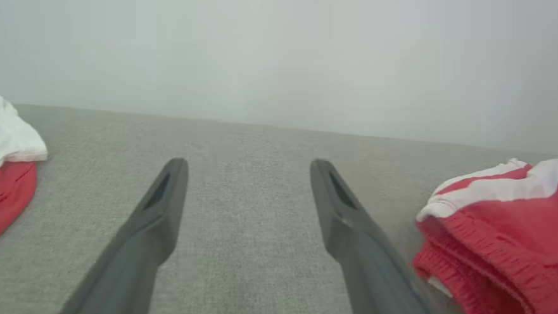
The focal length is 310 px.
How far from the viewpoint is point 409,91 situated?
1.935 ft

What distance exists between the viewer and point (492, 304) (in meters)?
0.177

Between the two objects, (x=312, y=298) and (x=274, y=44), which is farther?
(x=274, y=44)

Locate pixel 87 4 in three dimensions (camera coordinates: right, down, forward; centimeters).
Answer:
(-28.0, -22.6, 41.3)

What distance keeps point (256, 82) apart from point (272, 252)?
14.82 inches

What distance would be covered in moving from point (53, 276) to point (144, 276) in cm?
13.4

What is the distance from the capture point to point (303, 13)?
48.4 centimetres

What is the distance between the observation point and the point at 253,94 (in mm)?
534

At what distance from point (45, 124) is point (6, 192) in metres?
0.135

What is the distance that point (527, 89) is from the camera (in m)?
0.638

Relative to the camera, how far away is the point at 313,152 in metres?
0.333

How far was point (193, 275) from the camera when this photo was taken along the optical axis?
0.573 feet

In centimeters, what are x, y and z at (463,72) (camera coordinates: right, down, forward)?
(33.0, -15.2, 59.2)

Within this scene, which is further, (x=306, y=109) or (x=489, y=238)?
(x=306, y=109)

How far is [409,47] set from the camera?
0.547 m

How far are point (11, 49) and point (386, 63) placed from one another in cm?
61.3

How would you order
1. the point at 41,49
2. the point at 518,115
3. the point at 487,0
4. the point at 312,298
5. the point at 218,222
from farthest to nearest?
the point at 518,115
the point at 487,0
the point at 41,49
the point at 218,222
the point at 312,298
